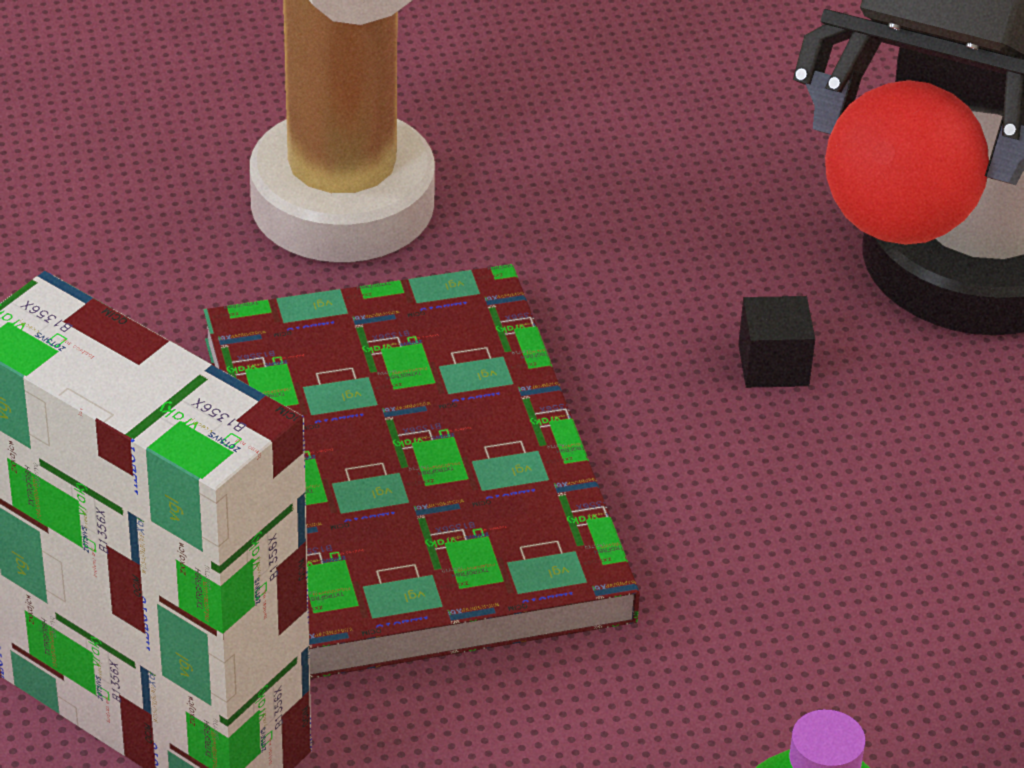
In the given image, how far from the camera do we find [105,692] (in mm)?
1442

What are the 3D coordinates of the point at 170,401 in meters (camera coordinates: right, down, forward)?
(-0.145, 0.007, 1.323)

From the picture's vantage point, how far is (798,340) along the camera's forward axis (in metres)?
1.641

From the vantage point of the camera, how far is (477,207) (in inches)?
69.45

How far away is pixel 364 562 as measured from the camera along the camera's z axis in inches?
60.25

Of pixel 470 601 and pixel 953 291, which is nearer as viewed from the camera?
pixel 470 601

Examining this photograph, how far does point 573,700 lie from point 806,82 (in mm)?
359

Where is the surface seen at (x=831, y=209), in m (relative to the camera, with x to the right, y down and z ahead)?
(0.181, -0.099, 1.772)

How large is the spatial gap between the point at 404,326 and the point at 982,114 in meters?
0.323

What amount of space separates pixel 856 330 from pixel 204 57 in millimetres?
435

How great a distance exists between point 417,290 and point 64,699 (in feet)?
1.077

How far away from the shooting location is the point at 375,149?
5.586ft

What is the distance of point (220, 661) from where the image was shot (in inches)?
53.59

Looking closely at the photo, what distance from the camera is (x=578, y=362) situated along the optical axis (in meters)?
1.673

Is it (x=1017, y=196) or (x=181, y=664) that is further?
(x=1017, y=196)

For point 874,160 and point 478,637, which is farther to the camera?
point 478,637

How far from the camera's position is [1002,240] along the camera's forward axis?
168.2 cm
